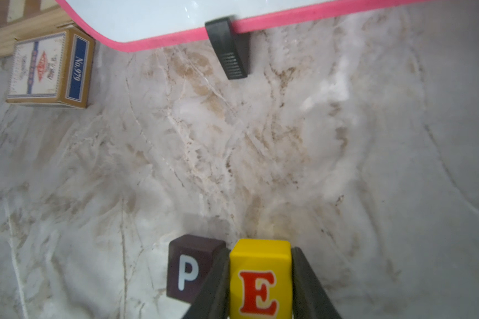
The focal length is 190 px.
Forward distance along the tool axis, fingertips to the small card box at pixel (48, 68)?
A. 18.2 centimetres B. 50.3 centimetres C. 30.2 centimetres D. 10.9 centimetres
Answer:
D
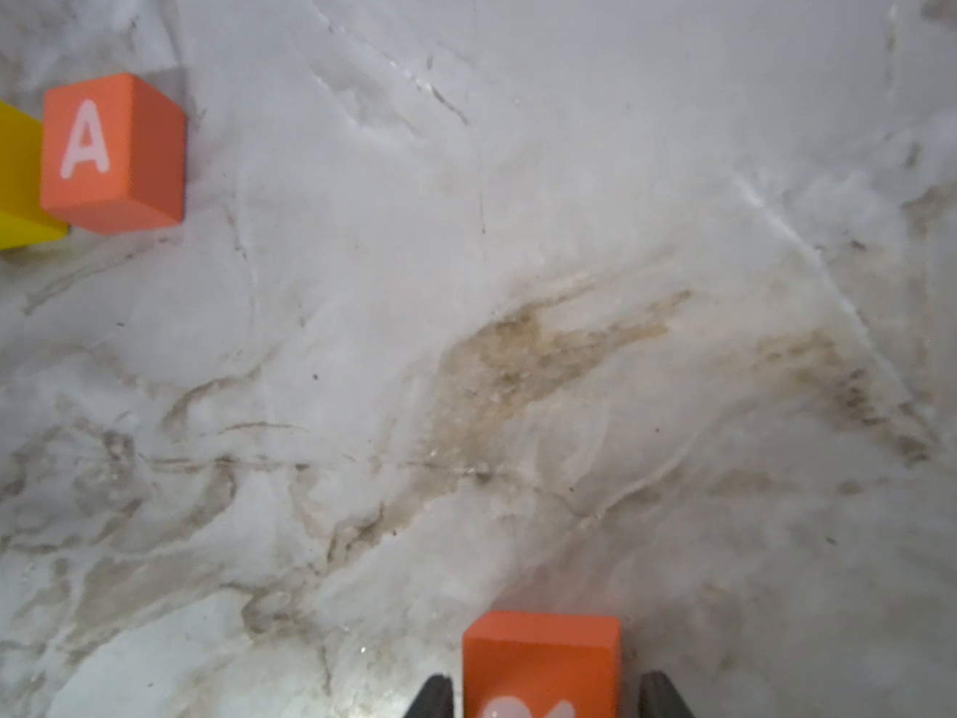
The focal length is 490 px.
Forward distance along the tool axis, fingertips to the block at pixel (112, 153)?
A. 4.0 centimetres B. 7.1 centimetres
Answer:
B
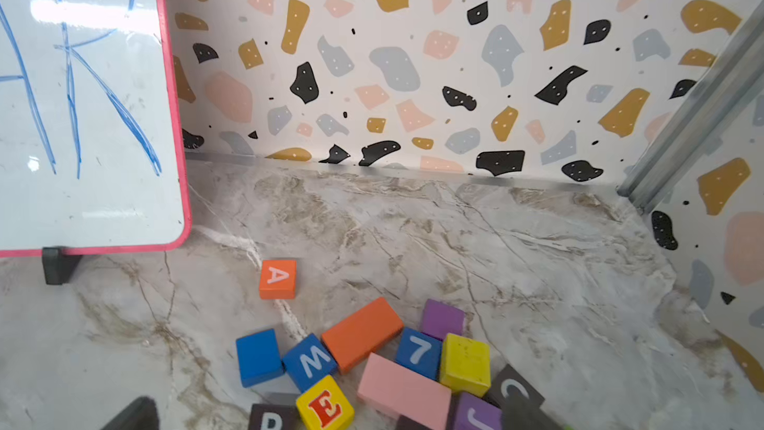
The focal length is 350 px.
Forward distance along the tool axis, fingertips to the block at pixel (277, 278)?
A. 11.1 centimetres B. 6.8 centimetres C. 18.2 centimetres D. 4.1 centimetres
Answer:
C
